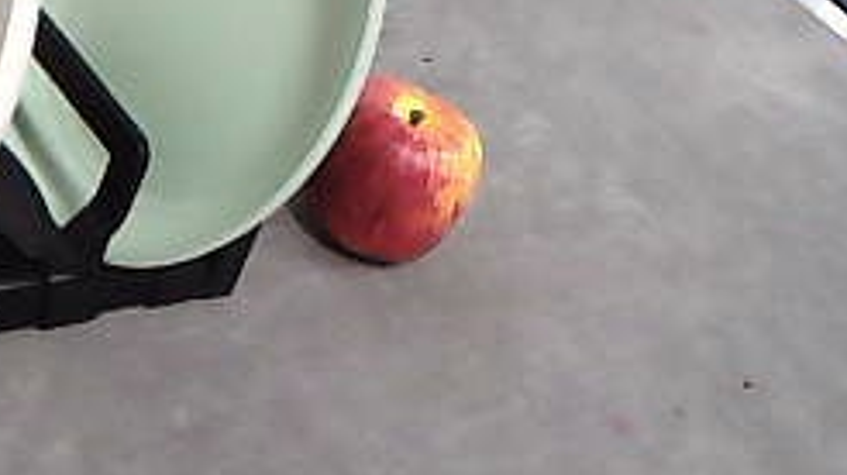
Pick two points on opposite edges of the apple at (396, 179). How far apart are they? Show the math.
True size ~ 7.4 cm
Opposite edges: (355, 252), (442, 100)
Size in the image = sqrt((442 - 355)**2 + (252 - 100)**2) = 175 px
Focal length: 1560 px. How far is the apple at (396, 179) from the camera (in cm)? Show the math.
Depth = focal length * true size / size in the image = 1560 * 7.4 / 175 = 66.0 cm
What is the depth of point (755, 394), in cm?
71.3
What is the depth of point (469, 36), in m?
0.863
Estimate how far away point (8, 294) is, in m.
0.556
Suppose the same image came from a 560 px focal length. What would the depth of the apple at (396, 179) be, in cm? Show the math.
Depth = focal length * true size / size in the image = 560 * 7.4 / 175 = 23.7 cm
